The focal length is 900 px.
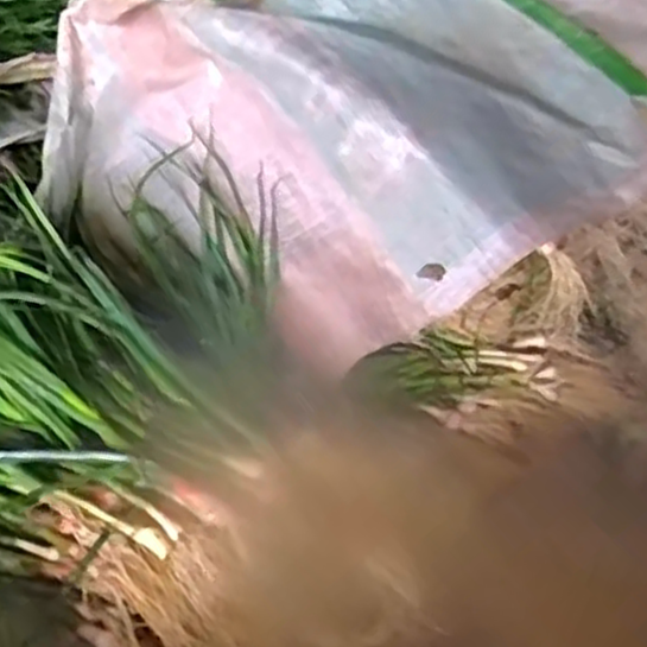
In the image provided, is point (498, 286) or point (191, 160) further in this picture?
point (191, 160)

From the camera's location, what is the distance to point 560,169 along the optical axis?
80.9cm

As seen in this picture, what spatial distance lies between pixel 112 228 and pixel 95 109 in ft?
0.539

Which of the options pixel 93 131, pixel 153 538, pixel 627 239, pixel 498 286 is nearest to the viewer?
pixel 153 538

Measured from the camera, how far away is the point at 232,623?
1.836 feet

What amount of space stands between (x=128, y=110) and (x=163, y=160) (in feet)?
0.254

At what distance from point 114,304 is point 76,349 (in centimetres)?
4.6

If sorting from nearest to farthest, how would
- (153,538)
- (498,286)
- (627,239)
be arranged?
(153,538)
(498,286)
(627,239)

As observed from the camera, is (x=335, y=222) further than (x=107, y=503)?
Yes

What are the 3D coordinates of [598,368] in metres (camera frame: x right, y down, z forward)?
(0.239, 0.039, 0.789)

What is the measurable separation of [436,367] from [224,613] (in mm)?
308

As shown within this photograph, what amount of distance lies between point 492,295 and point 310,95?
0.781 ft

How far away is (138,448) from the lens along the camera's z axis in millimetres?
606

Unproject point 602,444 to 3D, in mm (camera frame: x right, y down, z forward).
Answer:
(242, 105, 793)

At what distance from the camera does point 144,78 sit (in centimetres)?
94.4

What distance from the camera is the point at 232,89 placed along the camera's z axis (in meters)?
0.858

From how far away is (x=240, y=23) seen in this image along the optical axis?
32.40 inches

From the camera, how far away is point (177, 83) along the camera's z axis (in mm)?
887

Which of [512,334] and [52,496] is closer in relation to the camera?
[52,496]

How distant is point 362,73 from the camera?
78.1 centimetres

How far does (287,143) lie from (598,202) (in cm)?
29.0

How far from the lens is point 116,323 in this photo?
0.661 meters

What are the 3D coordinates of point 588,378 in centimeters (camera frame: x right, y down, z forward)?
(22.7, 4.6, 77.9)
